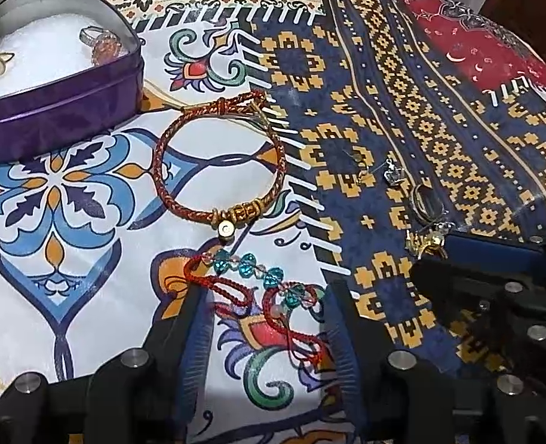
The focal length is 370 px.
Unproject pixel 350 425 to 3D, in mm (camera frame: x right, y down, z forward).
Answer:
(25, 67, 105)

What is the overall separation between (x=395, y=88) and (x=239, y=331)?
0.18m

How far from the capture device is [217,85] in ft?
0.60

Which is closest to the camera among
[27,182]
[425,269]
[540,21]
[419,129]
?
[27,182]

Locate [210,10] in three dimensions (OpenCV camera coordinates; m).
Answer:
(-0.036, -0.121, 0.184)

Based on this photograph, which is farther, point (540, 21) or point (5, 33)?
point (540, 21)

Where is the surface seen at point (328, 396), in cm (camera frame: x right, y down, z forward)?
(1.8, 5.8, 11.0)

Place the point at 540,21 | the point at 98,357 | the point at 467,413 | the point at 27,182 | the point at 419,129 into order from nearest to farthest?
1. the point at 467,413
2. the point at 98,357
3. the point at 27,182
4. the point at 419,129
5. the point at 540,21

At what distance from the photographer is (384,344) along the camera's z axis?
88 millimetres

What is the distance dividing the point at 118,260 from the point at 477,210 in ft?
0.55

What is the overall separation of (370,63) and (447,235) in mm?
126

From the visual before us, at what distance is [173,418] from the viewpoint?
0.07 m

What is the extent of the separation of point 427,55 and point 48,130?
0.25m

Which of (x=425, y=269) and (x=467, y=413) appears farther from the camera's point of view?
(x=425, y=269)

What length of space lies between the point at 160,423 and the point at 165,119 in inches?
4.97

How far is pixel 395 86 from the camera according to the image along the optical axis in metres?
0.22

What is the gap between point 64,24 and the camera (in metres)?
0.14

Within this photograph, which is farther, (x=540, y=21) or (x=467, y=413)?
(x=540, y=21)

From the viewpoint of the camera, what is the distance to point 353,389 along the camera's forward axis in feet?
0.26

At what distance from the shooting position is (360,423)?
0.07 metres

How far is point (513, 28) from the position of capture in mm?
1425

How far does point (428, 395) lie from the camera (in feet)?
0.22

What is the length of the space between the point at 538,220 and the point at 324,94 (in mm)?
138
